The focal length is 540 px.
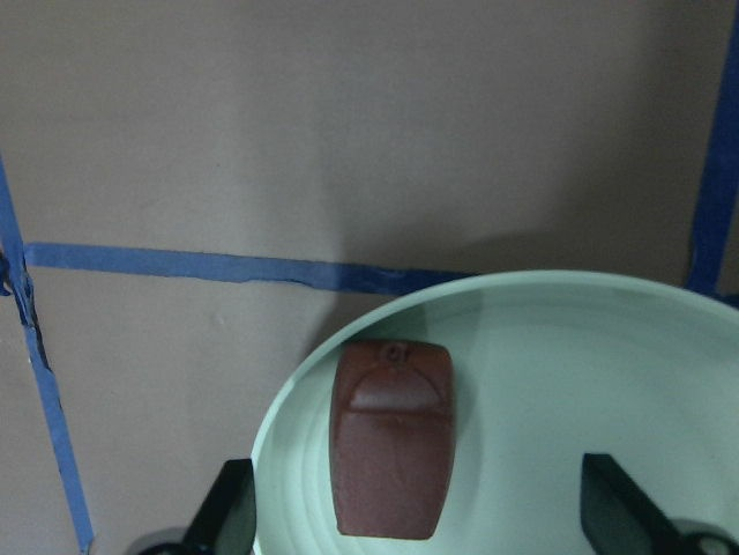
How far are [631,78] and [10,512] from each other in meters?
0.32

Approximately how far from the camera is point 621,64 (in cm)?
14.1

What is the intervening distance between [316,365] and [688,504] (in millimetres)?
132

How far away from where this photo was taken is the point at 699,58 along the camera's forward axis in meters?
0.14

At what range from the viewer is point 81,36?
168mm

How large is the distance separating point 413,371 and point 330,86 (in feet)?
0.28

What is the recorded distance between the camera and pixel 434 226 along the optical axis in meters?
0.17

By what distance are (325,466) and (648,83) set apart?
0.16 metres

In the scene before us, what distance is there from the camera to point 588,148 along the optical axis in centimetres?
15.0

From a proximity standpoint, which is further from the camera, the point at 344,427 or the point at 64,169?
the point at 64,169

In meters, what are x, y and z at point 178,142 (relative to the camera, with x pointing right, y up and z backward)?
(-0.063, 0.044, -0.174)

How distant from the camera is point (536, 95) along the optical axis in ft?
0.49

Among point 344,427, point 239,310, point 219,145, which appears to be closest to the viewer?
point 344,427

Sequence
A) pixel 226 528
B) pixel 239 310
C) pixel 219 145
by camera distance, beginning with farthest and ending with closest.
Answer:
pixel 239 310, pixel 219 145, pixel 226 528

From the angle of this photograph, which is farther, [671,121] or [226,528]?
[671,121]

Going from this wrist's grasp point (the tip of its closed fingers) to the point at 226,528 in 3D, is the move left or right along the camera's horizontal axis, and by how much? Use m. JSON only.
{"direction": "left", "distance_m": 0.045}

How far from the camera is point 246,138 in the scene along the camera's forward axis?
169 mm

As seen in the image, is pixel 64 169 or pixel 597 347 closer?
pixel 597 347

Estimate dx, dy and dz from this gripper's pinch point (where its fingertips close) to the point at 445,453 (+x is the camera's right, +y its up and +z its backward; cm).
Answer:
(0.7, 1.1, 1.6)

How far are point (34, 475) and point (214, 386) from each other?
114 millimetres

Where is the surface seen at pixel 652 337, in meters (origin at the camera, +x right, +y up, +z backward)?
(0.081, -0.017, -0.155)

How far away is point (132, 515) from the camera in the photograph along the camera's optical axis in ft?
0.79

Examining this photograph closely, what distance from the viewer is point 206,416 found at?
212mm

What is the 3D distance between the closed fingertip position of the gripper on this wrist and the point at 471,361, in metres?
0.04

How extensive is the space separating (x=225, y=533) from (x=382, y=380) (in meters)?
0.05

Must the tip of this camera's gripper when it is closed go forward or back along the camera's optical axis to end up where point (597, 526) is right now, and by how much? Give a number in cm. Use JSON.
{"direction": "back", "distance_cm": 2.5}

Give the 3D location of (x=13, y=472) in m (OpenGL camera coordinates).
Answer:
(-0.167, -0.090, -0.248)
